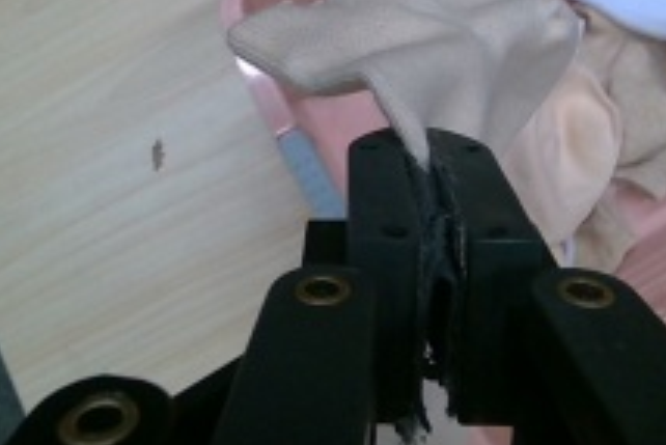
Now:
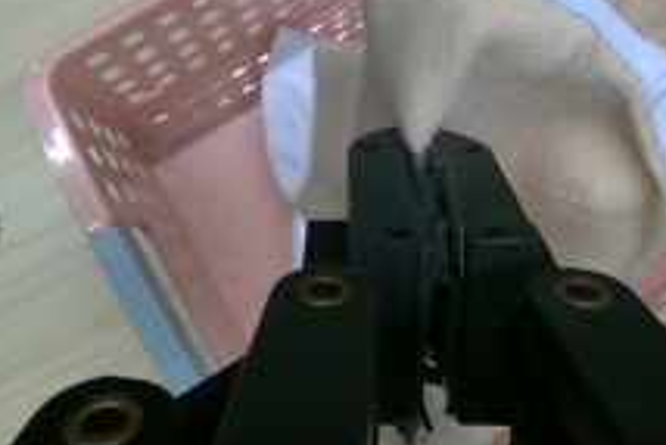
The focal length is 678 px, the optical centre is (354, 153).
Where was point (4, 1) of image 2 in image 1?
out of view
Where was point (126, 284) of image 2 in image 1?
[311, 182]
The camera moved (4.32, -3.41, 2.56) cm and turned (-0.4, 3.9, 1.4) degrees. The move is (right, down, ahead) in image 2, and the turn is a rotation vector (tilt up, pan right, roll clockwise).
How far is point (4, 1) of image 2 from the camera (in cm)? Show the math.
Match in image 1: out of view, so can't triangulate
Estimated depth ~ 33.0 cm
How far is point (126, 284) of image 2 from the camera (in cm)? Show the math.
Match in image 1: (311, 182)
Lens distortion: small
Corrected for the turn = (311, 182) rotated by (0.4, -3.9, -1.4) degrees = (265, 179)
Disparity in x = 265 - 126 = 139 px
Pixels from centre = 265 - 354 = -89 px
Depth = (focal length * move right - pixels from centre * move ahead) / disparity = (678 * 4.32 - (-89) * 2.56) / 139 = (2928.96 - (-227.84)) / 139 = 3156.8 / 139 = 22.7 cm
